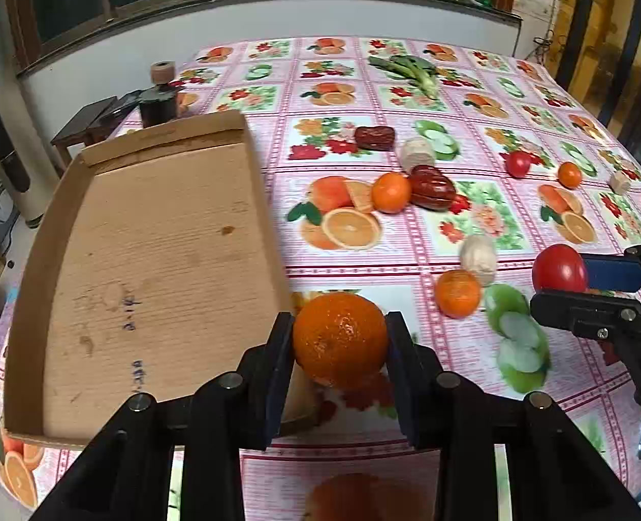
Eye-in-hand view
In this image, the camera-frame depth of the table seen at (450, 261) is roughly 22.6 centimeters.
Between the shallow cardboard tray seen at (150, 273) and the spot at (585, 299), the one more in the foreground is the spot at (585, 299).
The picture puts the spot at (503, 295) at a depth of 20.5 centimeters.
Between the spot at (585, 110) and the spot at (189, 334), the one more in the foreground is the spot at (189, 334).
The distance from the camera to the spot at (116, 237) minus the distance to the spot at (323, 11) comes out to -79.2 centimeters.
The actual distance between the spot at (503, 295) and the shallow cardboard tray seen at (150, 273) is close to 26.5 centimeters.
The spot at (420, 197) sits 25.1 centimeters from the camera.
